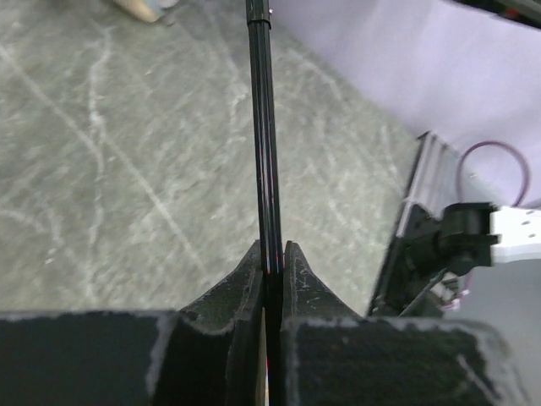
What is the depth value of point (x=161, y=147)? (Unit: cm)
It's 47 centimeters away.

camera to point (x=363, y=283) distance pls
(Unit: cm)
It's about 53 centimeters away.

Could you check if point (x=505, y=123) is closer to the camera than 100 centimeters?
Yes.

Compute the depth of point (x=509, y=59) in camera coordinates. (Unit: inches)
That's 22 inches.

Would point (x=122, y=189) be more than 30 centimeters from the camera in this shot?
Yes.

